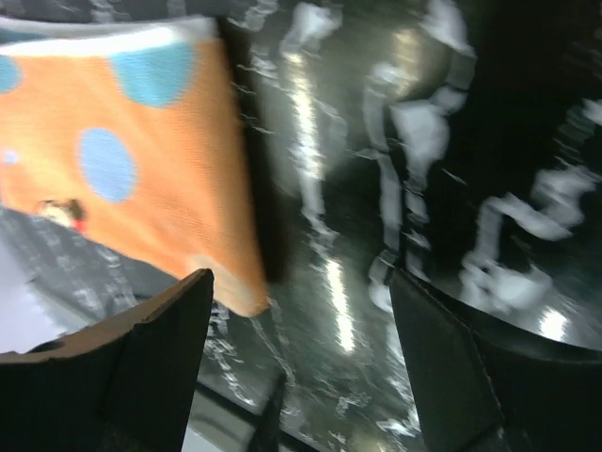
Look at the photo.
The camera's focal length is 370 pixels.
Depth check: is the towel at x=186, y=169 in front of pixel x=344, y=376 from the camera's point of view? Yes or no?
yes

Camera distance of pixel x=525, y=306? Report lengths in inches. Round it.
5 in or so.

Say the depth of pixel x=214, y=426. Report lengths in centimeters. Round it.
I'd estimate 43 cm.

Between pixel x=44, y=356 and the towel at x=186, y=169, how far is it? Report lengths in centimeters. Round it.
About 11 cm.

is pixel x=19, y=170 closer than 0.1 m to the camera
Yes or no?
no

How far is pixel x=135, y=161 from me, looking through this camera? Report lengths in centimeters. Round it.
Roughly 18 cm from the viewpoint.

